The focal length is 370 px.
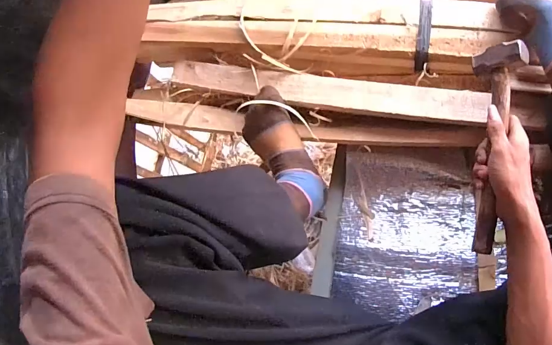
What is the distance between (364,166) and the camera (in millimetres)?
649

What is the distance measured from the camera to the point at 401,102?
0.547 m

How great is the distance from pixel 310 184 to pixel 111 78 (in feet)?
1.373

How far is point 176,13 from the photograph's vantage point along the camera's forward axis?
72.2cm

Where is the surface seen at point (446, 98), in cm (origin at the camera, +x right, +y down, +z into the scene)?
(26.3, -11.1, 52.4)

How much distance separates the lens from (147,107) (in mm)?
725

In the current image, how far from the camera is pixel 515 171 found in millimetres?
351

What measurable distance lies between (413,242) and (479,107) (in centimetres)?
25.0

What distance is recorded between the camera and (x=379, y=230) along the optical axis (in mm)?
618

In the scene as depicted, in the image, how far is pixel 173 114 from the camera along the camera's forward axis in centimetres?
72.0

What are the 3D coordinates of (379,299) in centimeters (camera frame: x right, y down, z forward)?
(16.4, 22.0, 58.9)

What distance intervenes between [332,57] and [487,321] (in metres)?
0.485

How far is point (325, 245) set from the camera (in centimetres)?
65.8

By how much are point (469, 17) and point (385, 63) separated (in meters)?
0.163

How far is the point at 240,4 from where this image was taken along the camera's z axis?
0.663 m

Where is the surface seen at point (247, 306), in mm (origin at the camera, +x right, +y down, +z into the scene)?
(-32, 134, 354)

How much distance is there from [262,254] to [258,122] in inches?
10.20
